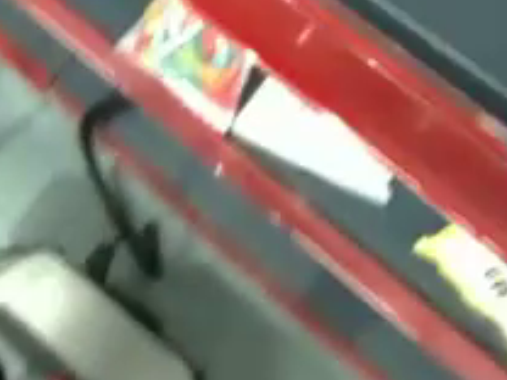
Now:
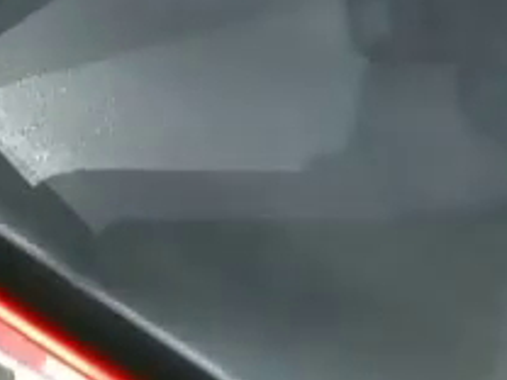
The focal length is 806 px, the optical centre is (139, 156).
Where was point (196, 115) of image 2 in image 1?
out of view
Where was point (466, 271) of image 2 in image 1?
out of view
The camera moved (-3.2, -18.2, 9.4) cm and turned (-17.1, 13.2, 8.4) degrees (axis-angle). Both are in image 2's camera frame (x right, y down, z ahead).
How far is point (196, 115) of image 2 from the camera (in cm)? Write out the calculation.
Match in image 1: out of view, so can't triangulate
Estimated depth ≈ 13.9 cm
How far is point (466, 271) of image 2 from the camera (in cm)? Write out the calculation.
Match in image 1: out of view, so can't triangulate
Estimated depth ≈ 14.1 cm
